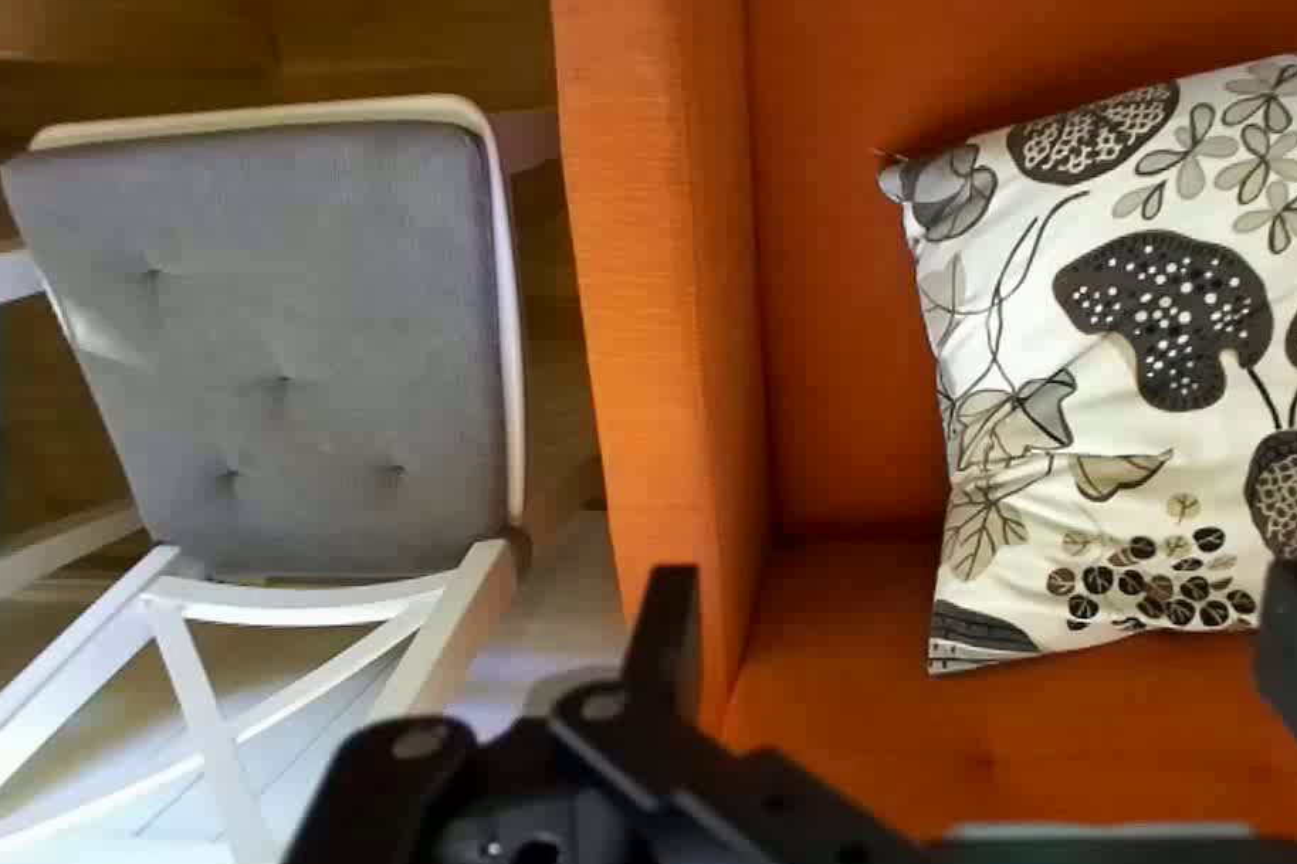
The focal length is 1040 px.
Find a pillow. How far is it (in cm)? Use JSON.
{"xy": [1245, 368], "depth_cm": 69.4}
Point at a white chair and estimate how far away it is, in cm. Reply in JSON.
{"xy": [217, 749], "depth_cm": 80.8}
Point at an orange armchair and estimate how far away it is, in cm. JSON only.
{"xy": [663, 240], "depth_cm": 64.7}
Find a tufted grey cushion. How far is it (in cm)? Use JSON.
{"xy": [288, 338], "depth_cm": 91.1}
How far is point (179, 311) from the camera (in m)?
0.913
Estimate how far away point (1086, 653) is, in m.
0.763
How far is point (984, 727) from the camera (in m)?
0.731
